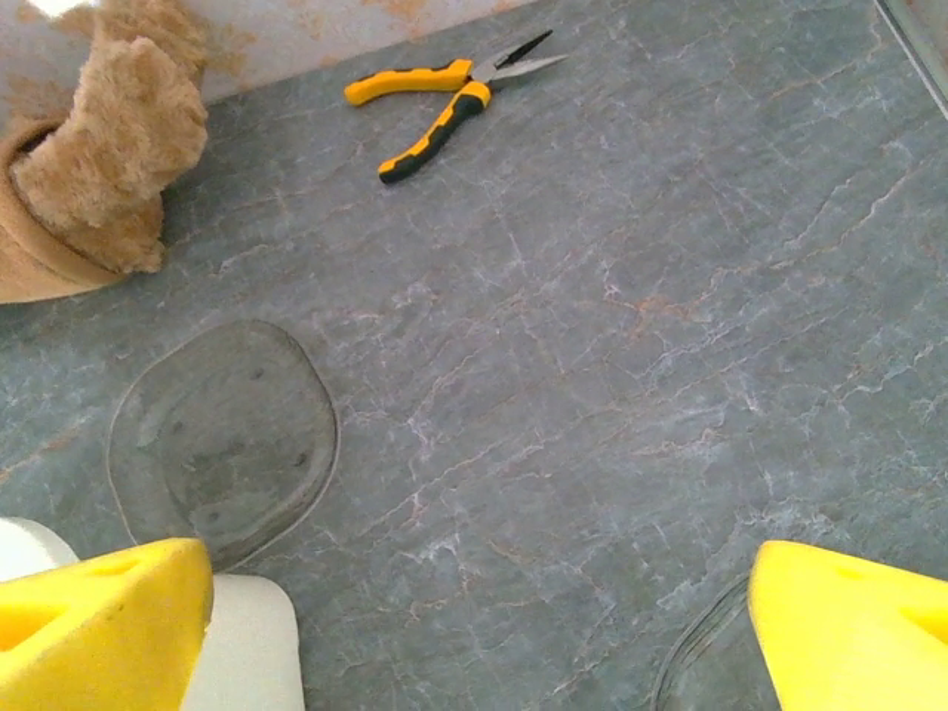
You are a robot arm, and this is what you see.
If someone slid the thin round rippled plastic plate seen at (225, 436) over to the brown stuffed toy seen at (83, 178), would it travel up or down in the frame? up
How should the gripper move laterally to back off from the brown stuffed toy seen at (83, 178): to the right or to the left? right
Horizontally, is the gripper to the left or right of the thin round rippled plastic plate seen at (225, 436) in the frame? right
